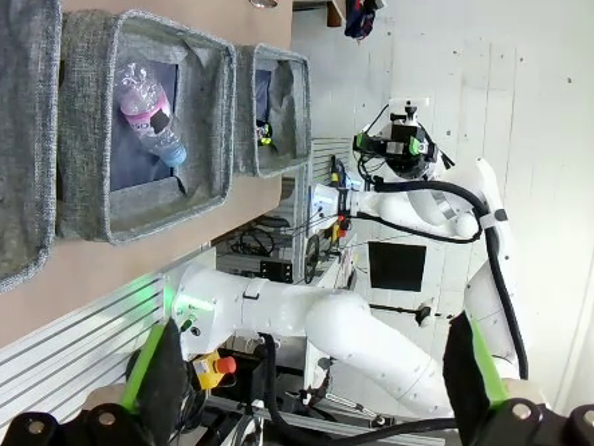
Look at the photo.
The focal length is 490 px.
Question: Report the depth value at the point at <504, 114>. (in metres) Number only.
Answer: 3.64

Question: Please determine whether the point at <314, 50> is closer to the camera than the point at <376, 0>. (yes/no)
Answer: No.

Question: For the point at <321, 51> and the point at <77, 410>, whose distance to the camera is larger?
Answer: point at <321, 51>

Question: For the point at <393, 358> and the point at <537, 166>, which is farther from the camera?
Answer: point at <537, 166>

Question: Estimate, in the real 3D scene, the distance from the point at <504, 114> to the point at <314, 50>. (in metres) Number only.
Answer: 1.68

